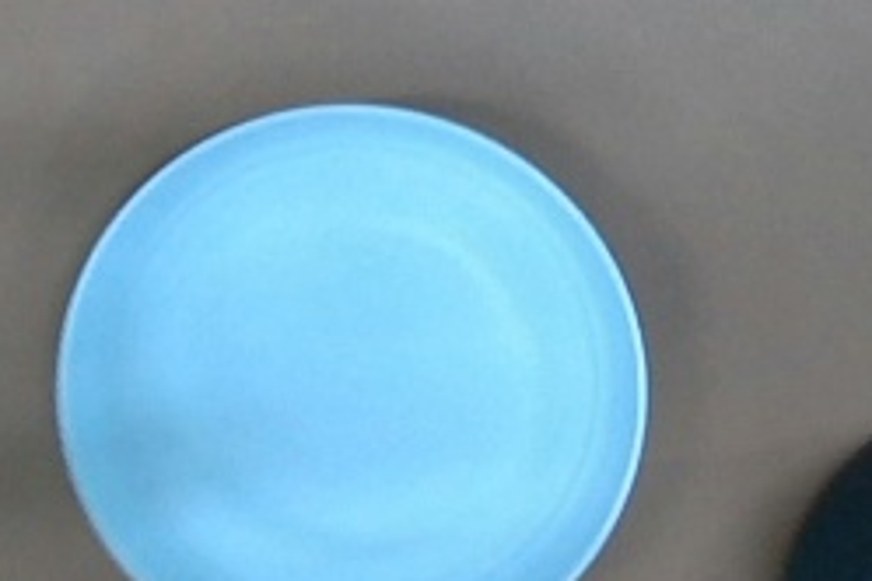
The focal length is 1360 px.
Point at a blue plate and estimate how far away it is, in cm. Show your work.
Location: (355, 362)
Edges: (57, 390), (646, 390)
Span in pixels = 646 − 57 = 589 px
Physical span ≈ 20.2 cm
Depth = focal length × physical span ÷ span in pixels = 1360 × 20.2 ÷ 589 = 46.6 cm
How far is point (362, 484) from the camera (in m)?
0.487
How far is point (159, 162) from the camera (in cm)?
46.6
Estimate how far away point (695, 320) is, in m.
0.474
